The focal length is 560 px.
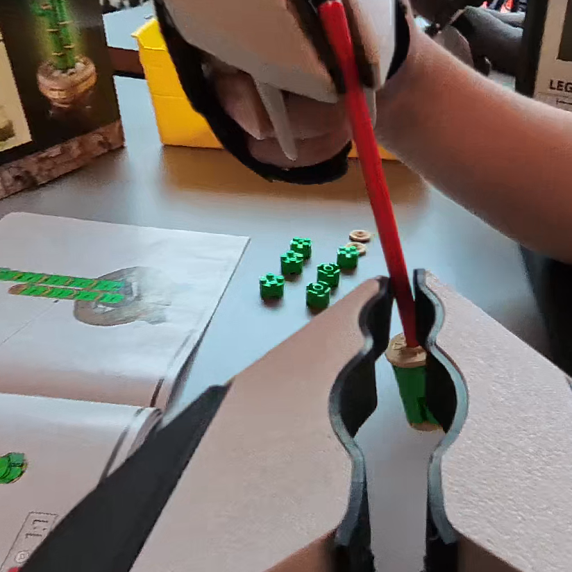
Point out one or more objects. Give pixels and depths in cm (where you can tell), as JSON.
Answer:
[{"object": "tan ring", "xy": [359, 235]}, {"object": "open instruction booklet", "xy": [15, 311], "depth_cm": 36.5}, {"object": "red rod", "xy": [375, 181], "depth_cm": 12.4}]

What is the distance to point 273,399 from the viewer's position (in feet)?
0.309

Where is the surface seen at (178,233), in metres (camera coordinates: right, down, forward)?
(-0.075, -0.037, 0.456)

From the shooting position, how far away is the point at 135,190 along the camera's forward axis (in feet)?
1.718

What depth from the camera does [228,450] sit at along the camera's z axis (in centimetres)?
8.5

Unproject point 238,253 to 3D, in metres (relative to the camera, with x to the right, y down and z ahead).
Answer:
(-0.030, -0.022, 0.432)

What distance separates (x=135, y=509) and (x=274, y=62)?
0.313 feet

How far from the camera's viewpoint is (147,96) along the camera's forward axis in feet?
2.543

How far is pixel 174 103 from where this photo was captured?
0.596m

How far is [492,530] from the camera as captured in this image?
0.212ft

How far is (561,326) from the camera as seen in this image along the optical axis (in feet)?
1.061

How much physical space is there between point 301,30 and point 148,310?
266 millimetres

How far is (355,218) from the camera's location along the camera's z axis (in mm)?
492
